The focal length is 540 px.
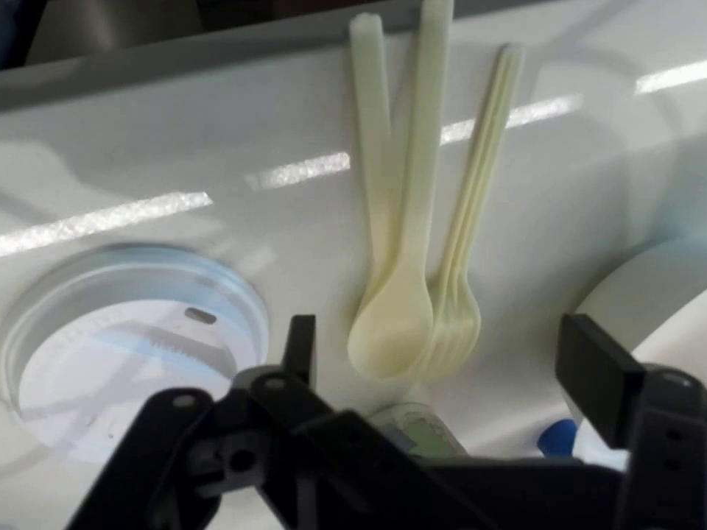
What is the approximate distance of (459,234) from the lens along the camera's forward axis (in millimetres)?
219

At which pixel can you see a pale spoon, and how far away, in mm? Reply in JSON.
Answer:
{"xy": [391, 324], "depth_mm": 225}

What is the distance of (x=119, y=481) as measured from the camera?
0.293 feet

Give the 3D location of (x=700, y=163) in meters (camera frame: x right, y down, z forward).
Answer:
(0.157, -0.046, 0.249)

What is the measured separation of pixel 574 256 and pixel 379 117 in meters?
0.132

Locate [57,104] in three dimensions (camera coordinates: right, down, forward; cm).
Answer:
(-7.9, -4.3, 14.2)

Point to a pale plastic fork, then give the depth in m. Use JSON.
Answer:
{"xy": [464, 324], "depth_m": 0.242}

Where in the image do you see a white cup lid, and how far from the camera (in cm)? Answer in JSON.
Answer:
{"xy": [124, 368], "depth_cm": 17.9}

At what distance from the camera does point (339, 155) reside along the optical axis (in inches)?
7.14

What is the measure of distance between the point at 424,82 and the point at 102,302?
0.123 m

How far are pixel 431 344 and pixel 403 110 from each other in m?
0.108

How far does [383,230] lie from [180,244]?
0.073 meters

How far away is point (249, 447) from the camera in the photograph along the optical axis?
11.4cm

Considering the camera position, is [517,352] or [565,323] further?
[517,352]

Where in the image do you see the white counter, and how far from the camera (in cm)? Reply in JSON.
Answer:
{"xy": [279, 111], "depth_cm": 16.5}

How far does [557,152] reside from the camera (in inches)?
8.48

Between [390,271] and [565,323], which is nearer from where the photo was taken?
[565,323]

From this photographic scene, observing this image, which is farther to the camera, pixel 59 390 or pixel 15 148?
pixel 59 390

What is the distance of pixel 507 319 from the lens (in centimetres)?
26.5

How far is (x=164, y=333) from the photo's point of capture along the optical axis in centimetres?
17.8

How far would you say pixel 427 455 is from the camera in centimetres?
24.7
